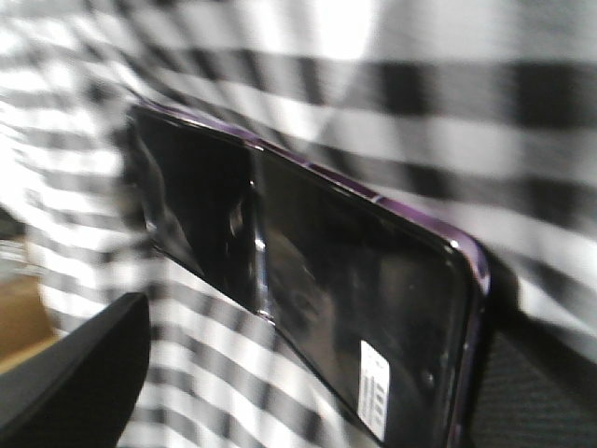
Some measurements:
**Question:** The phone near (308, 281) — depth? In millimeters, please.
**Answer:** 125 mm

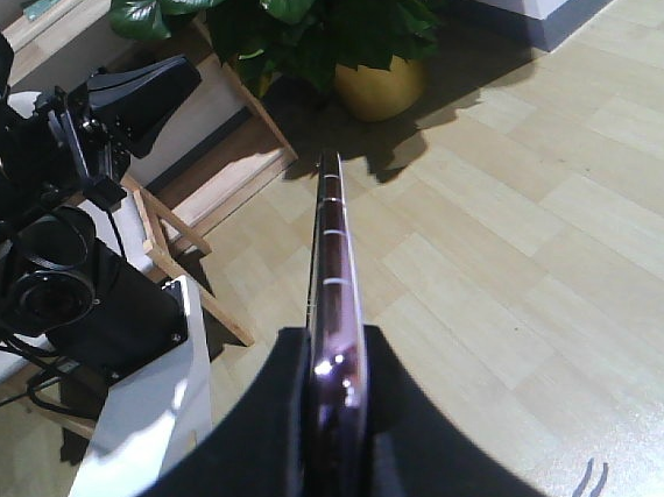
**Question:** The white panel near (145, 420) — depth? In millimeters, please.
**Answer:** 548 mm

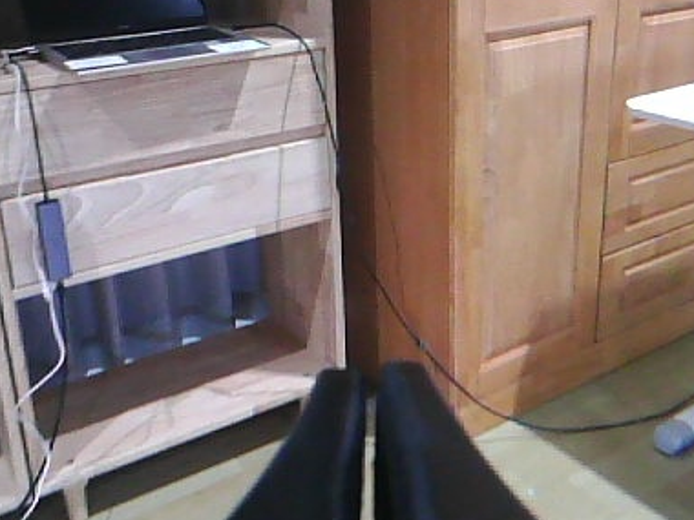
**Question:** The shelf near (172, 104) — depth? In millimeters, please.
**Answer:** 1369 mm

